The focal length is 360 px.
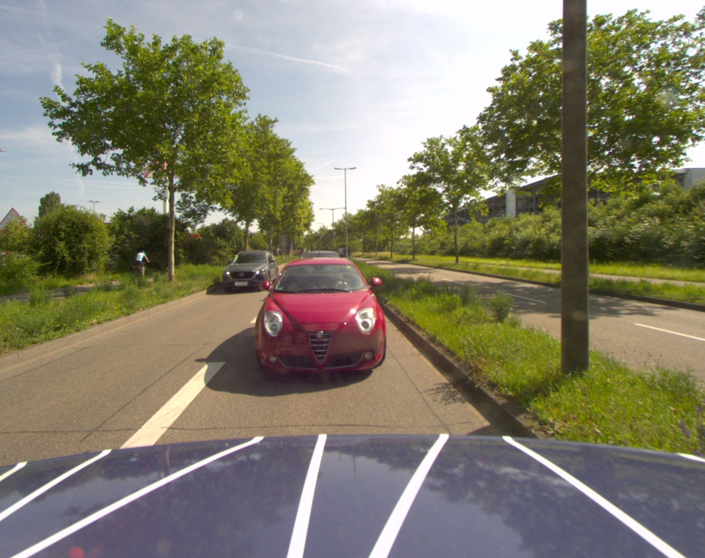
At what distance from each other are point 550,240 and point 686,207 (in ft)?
35.4

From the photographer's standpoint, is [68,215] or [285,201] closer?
[68,215]

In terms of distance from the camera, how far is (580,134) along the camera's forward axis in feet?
11.3

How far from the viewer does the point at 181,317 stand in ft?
31.0

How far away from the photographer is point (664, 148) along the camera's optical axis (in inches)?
520

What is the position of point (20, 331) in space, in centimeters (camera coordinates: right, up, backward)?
(-572, -90, -577)

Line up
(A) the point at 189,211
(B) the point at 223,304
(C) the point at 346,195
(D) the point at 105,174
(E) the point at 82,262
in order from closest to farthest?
(B) the point at 223,304 < (D) the point at 105,174 < (E) the point at 82,262 < (A) the point at 189,211 < (C) the point at 346,195

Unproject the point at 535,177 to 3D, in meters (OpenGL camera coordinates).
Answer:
(9.81, 5.60, -20.20)

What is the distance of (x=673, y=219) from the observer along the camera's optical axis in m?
28.1

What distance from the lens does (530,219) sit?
48061 millimetres

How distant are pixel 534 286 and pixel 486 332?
12.1 meters

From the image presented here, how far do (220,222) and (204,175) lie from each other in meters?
35.6

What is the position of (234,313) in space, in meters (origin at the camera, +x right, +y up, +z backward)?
(-3.36, -0.96, -9.93)

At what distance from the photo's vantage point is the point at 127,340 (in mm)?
6929

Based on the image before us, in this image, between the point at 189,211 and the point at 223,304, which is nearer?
the point at 223,304

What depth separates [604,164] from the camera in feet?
48.8

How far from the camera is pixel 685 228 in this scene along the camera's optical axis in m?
23.9

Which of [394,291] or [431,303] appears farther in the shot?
[394,291]

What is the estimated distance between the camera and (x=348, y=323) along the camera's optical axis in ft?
14.5

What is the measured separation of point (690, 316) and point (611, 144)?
24.6 ft

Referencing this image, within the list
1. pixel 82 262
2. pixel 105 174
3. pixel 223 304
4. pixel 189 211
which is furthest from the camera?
pixel 189 211

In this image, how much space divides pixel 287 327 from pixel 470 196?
31501mm

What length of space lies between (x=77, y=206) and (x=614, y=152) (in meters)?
24.5
